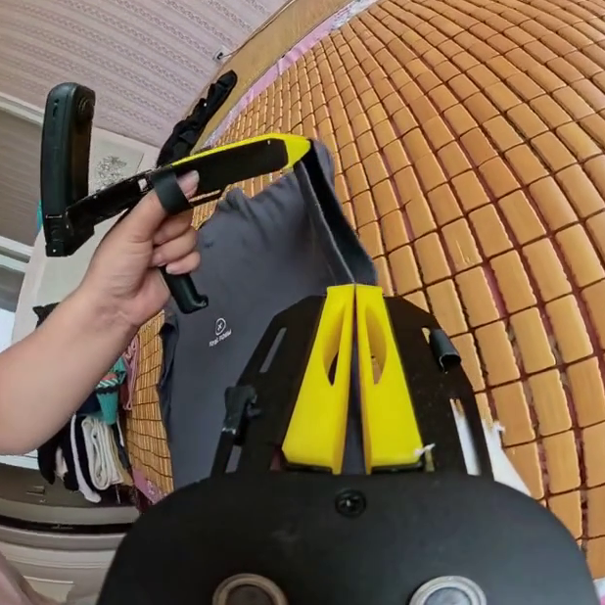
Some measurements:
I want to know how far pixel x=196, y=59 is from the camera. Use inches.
47.5 inches
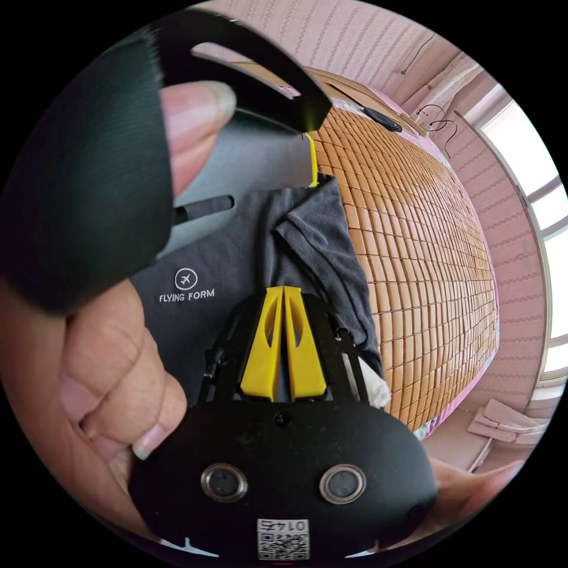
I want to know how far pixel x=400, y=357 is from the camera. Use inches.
7.9 inches
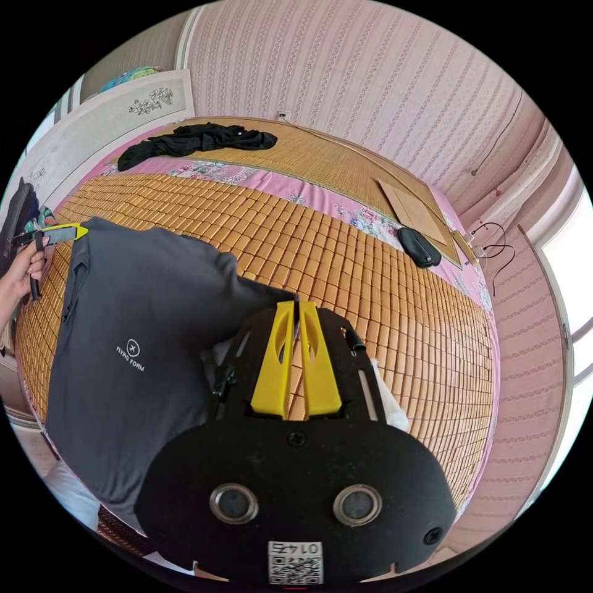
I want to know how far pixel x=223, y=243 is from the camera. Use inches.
12.8 inches
